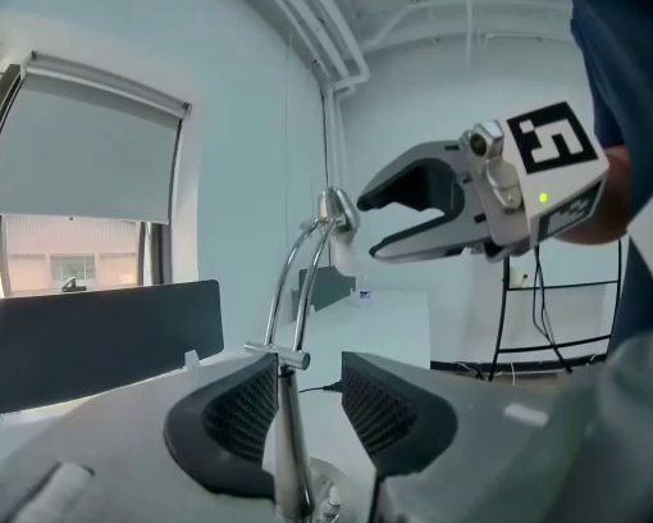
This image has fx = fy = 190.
Is the camera more than 9.1 inches away from the point at <388, 353>?
[1] Yes
[2] No
[1]

Is the point at <425, 94> nearer to the camera than the point at <453, 230>, or the other way round?
[1] the point at <453, 230>
[2] the point at <425, 94>
[1]

How much more depth does the point at <360, 98> have than the point at <238, 344>?
[1] 149.0 inches
[2] 36.0 inches
[3] 73.3 inches
[4] 303.0 inches
[2]

Could you estimate how far the point at <286, 328> is from the camera?
[1] 62.0 inches
[2] 33.8 inches
[2]

How much distance separates the camera from the point at <324, 119>?
[1] 59.1 inches
[2] 27.9 inches
[1]

